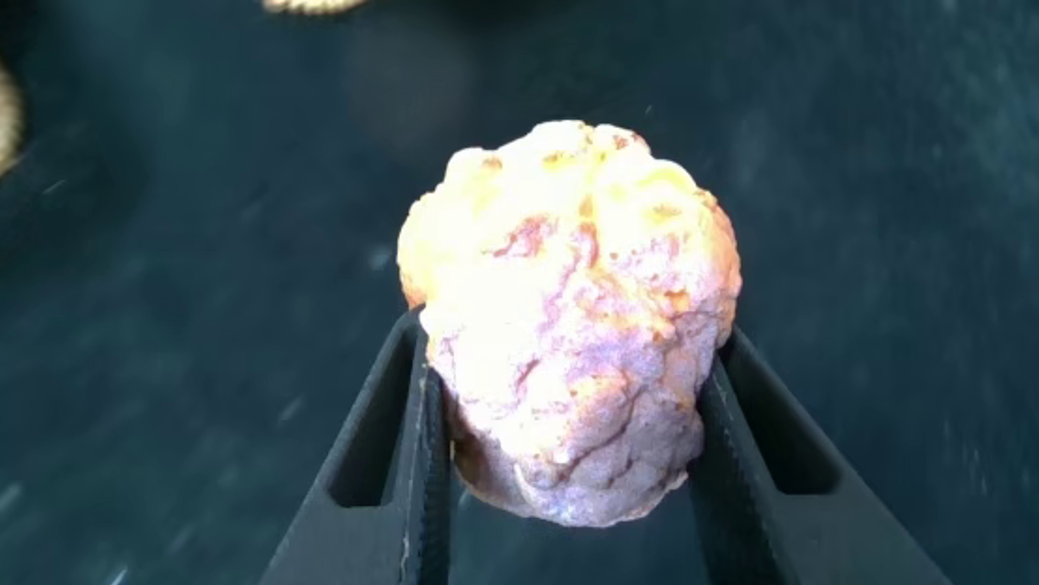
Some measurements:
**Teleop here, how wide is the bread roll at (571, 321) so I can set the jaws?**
About 2.1 inches.

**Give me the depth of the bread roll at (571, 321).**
About 3.5 inches.

